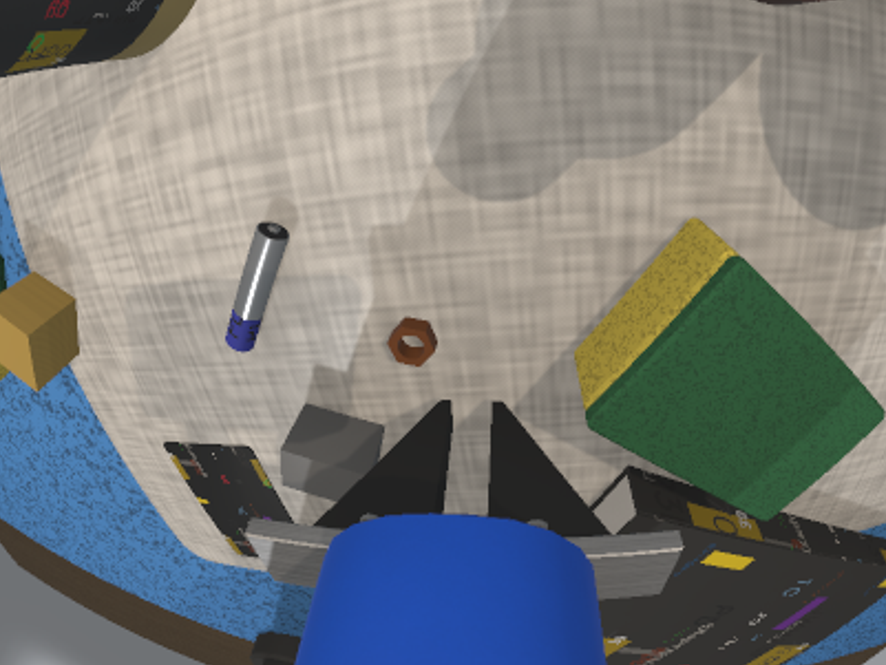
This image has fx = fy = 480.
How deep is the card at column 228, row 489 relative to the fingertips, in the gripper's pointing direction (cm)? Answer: I'd say 0.5 cm.
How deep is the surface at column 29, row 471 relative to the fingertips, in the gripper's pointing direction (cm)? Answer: I'd say 1.1 cm.
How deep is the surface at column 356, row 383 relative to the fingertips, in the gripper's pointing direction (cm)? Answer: I'd say 0.5 cm.
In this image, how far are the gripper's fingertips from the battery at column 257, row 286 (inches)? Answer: That's about 3.1 in.
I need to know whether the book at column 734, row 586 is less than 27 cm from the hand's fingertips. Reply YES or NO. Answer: YES
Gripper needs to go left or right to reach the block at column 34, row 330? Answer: Left, that's it.
